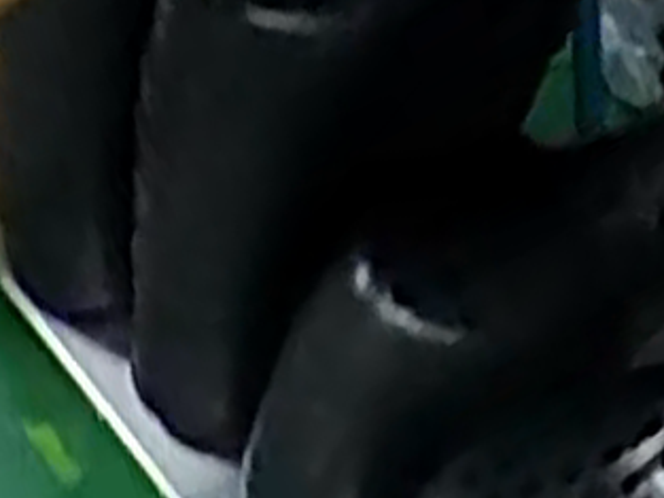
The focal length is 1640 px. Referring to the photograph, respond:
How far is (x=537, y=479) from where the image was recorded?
0.525 metres

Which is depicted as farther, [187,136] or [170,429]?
[170,429]

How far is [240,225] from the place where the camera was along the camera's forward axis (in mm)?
591

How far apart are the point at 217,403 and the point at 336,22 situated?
21.6 cm

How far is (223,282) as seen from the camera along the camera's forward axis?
1.982 feet

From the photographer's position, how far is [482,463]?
532mm

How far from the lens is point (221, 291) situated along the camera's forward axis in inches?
23.91

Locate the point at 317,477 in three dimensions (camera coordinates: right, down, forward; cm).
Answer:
(-0.5, 8.3, 59.0)

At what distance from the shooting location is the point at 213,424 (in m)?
0.685

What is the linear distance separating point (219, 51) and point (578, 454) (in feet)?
0.580

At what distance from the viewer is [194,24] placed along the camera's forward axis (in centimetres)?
53.8

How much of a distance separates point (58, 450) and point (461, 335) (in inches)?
10.39

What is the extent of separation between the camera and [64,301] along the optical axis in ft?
2.438

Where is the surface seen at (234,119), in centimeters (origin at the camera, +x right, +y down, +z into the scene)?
(-3.4, -4.5, 56.6)

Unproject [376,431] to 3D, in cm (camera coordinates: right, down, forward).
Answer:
(1.5, 6.3, 57.1)

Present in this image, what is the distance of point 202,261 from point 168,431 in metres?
0.118

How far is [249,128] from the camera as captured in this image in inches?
22.43

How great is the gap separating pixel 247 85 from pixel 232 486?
0.651 ft

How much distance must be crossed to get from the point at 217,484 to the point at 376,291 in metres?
0.185
